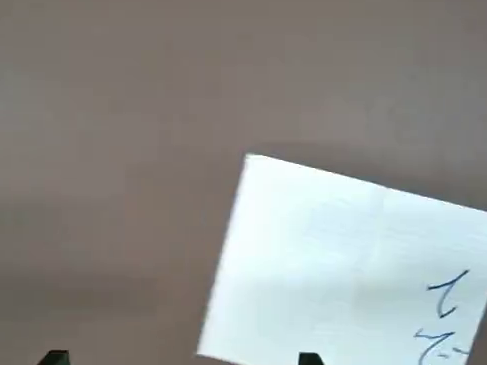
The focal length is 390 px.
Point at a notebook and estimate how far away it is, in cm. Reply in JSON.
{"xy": [356, 270], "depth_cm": 38.4}
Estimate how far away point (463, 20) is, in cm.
35.2
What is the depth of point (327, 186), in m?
0.368
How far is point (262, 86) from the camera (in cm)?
35.7
